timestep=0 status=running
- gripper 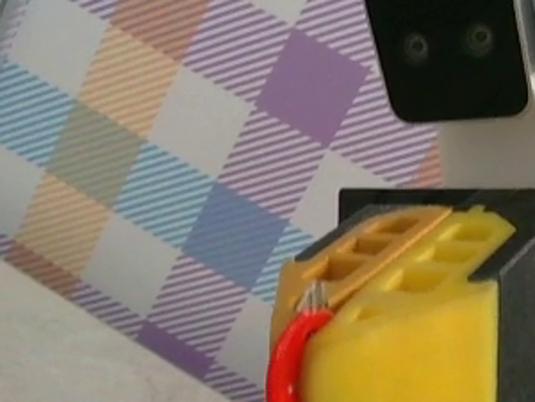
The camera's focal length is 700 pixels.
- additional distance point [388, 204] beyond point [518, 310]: 7cm
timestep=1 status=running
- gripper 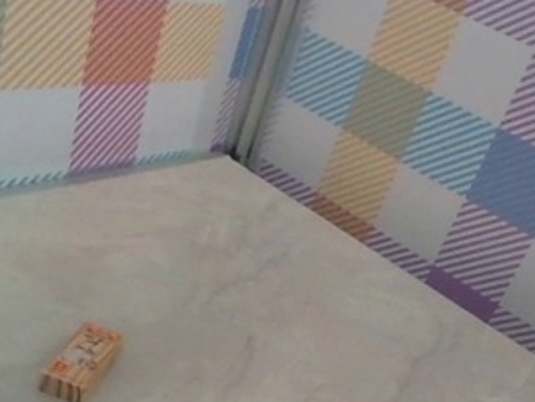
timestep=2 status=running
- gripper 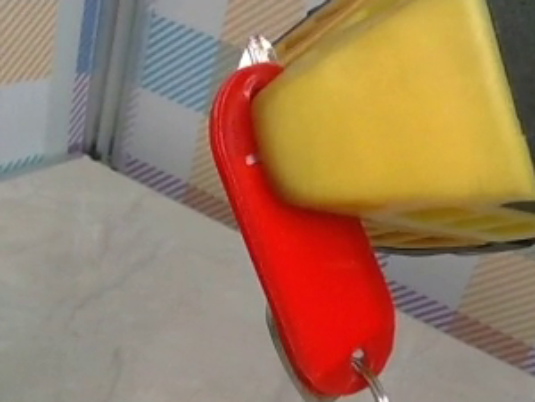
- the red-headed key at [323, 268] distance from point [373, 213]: 1cm
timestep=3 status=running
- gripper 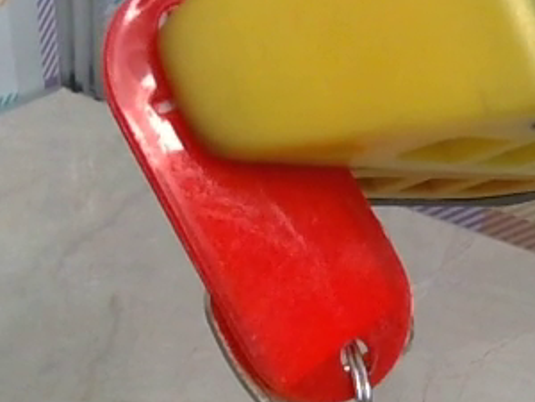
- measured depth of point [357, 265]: 8cm
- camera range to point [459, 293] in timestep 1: 79cm
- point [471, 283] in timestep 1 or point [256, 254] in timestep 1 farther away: Point [471, 283] in timestep 1
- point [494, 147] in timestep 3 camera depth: 8cm
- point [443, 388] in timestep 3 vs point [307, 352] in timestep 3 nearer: Point [307, 352] in timestep 3
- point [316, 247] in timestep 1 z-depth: 72cm
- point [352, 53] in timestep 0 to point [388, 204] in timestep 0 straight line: 53cm
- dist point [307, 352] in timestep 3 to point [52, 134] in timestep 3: 63cm
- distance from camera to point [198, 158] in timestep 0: 75cm
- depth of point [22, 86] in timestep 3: 77cm
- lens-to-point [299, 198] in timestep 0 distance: 73cm
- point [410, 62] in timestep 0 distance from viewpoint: 18cm
